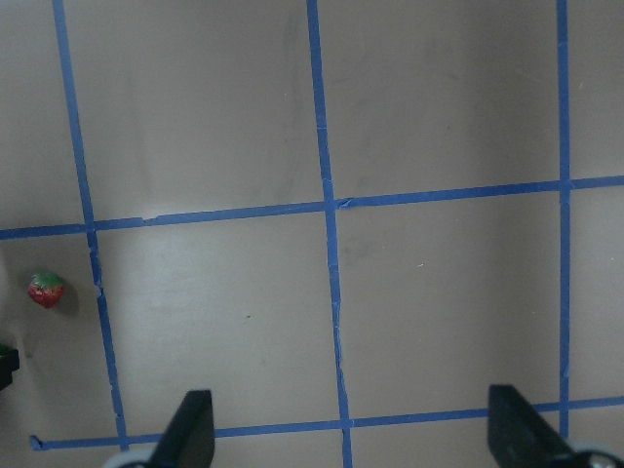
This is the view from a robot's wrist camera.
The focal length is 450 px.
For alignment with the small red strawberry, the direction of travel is left.
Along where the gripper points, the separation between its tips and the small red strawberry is 28 centimetres.
